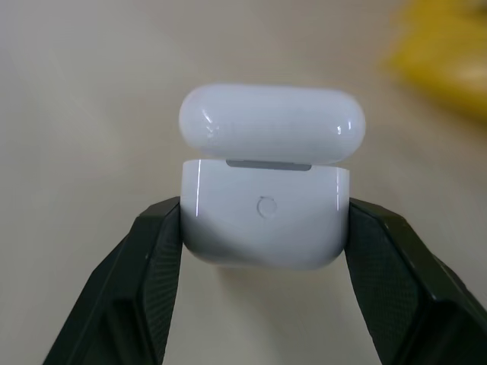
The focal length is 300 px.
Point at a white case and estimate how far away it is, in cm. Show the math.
Location: (265, 214)
Endpoints: (265, 266), (273, 86)
Size in the image = sqrt((273 - 265)^2 + (266 - 86)^2) = 180 px
Real size ≈ 5.1 cm
Distance from the camera = focal length * real size / size in the image = 300 * 5.1 / 180 = 8.5 cm
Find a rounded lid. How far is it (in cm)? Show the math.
Location: (272, 124)
Endpoints: (178, 119), (365, 128)
Size in the image = sqrt((365 - 178)^2 + (128 - 119)^2) = 187 px
Real size ≈ 5.1 cm
Distance from the camera = focal length * real size / size in the image = 300 * 5.1 / 187 = 8.2 cm
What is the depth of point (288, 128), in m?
0.08
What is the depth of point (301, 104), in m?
0.08
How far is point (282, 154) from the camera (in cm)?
8.2
